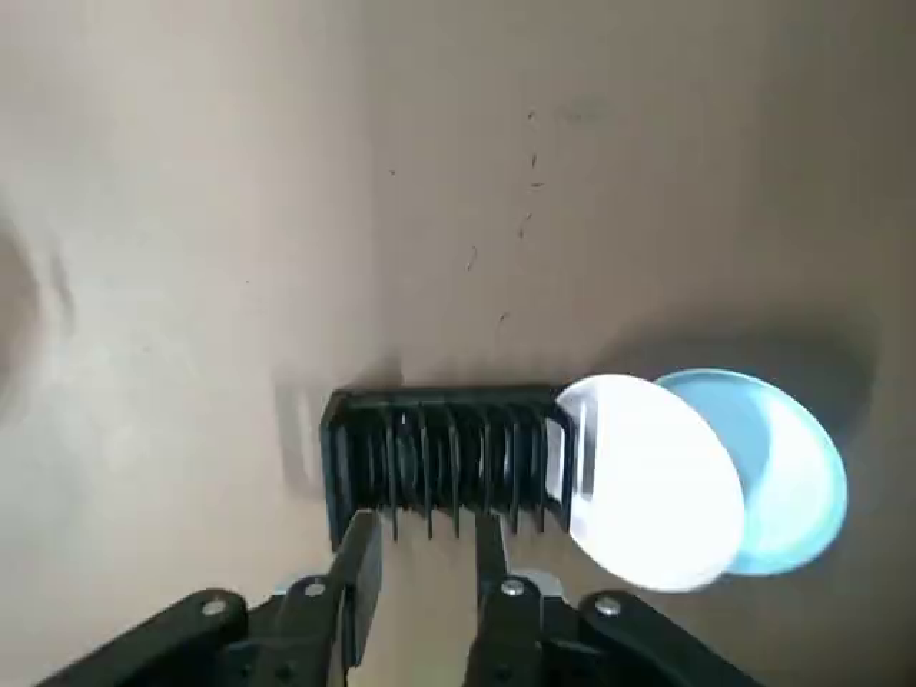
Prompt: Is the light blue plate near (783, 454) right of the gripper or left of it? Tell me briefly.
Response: To reach the light blue plate near (783, 454), the hand has to go right.

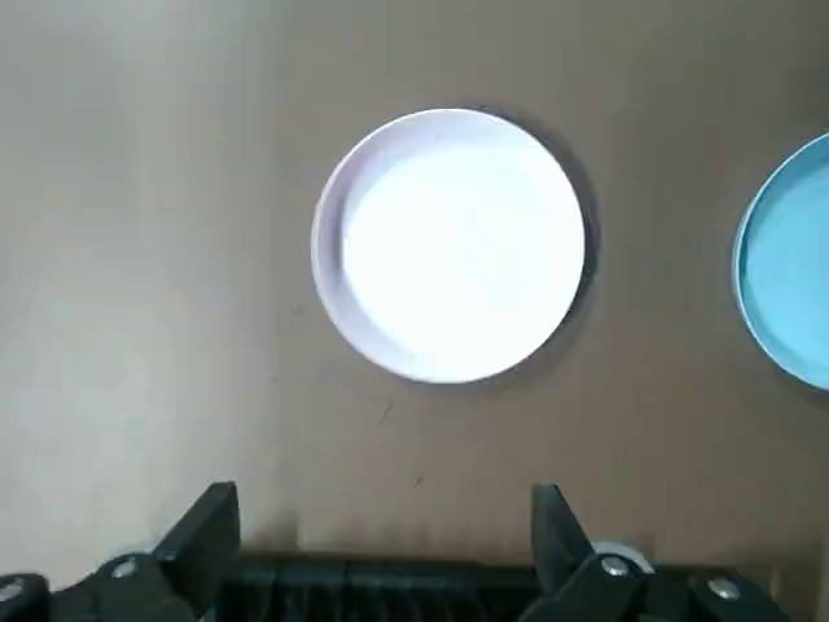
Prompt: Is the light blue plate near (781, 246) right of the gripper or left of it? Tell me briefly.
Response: To reach the light blue plate near (781, 246), the hand has to go right.

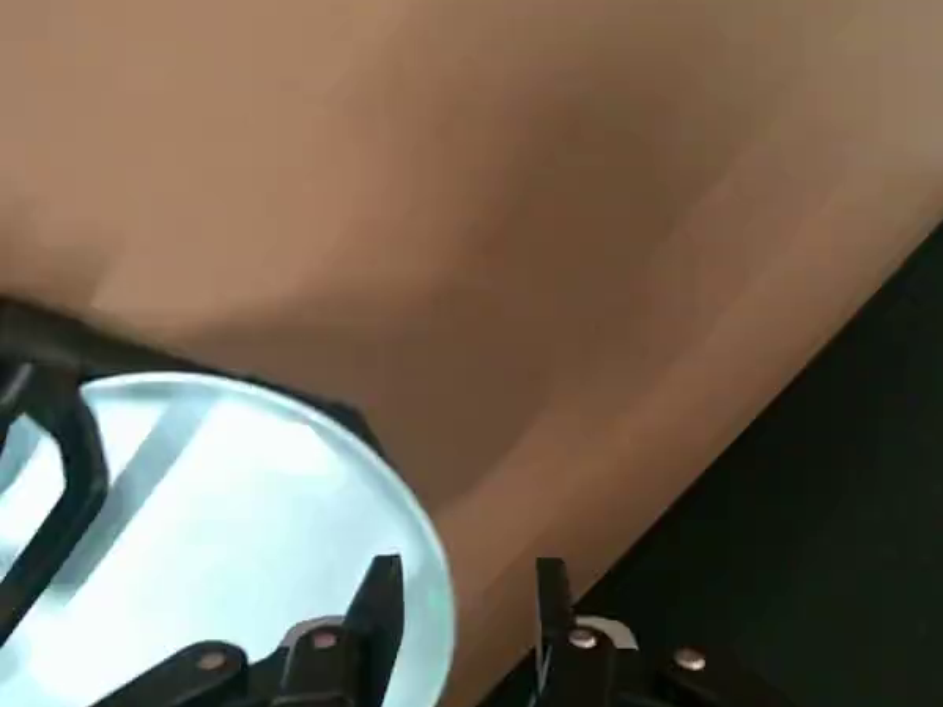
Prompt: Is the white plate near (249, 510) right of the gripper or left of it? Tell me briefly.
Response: To reach the white plate near (249, 510), the hand has to go left.

